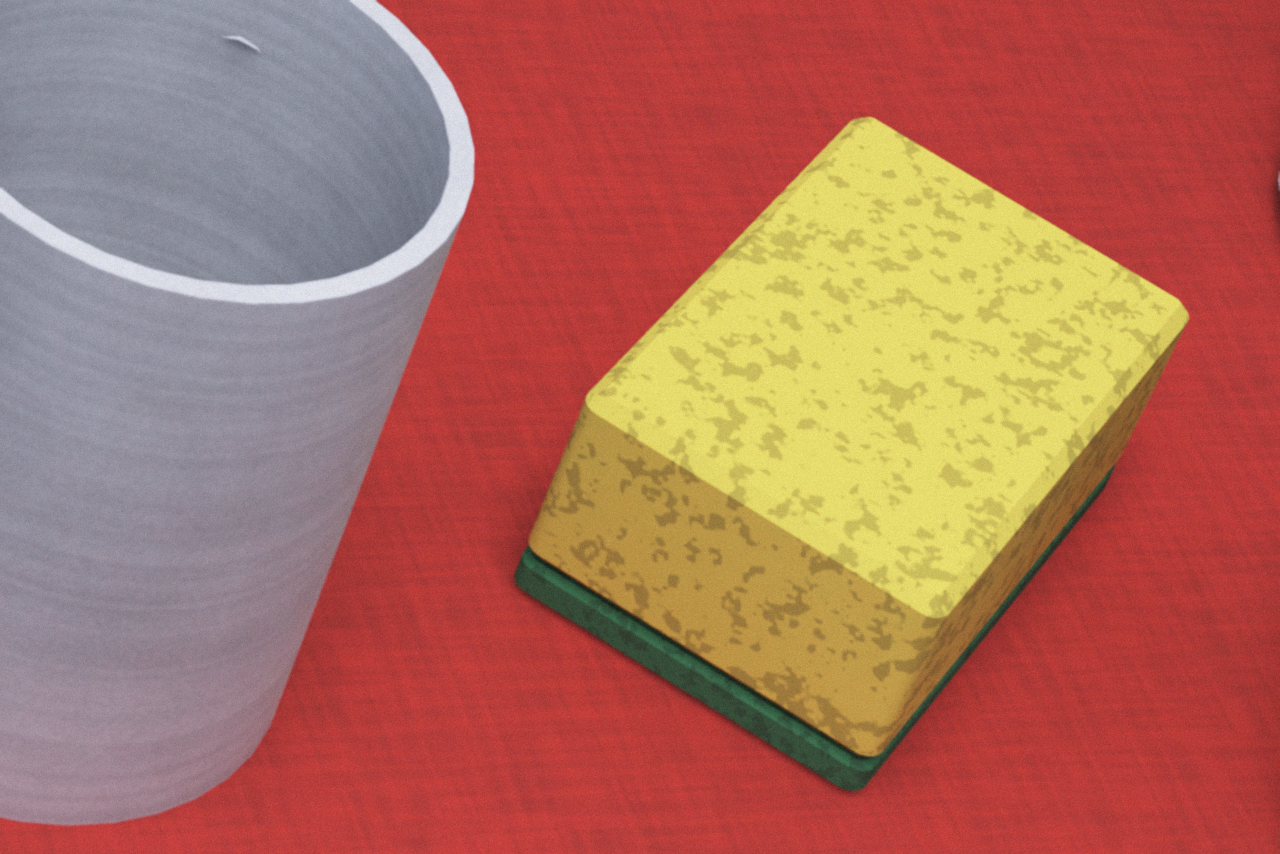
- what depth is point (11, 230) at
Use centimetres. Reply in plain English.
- About 65.9 cm.
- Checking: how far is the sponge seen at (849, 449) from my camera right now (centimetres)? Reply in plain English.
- Close to 75.9 cm.
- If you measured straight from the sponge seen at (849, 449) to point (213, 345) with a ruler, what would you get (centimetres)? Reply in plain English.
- Around 12.4 cm.
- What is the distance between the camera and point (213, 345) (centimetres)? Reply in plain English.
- Around 66.4 cm.
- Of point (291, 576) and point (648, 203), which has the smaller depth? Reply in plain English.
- Going with point (291, 576).
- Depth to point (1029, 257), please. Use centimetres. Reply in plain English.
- Roughly 80.1 cm from the viewpoint.
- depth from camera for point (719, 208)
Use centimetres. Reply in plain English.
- Close to 84.9 cm.
